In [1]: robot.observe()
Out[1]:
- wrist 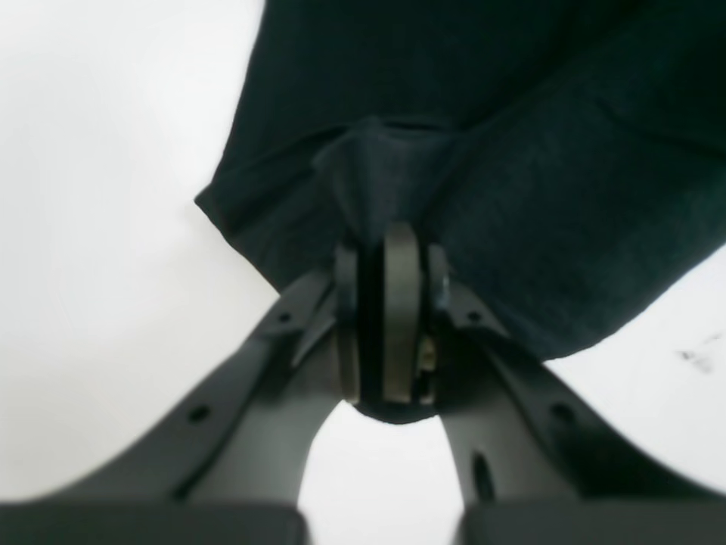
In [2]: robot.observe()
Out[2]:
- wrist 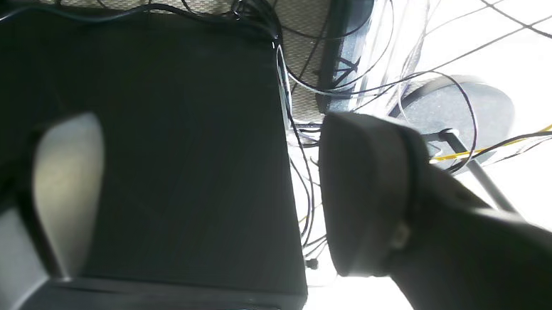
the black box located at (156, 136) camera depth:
343mm
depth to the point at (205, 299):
246mm
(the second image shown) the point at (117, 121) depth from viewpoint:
348mm
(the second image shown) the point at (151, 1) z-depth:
545mm
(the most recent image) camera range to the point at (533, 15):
617mm
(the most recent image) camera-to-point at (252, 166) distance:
334mm
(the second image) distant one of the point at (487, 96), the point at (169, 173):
The point at (487, 96)
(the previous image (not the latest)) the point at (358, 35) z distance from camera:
160mm
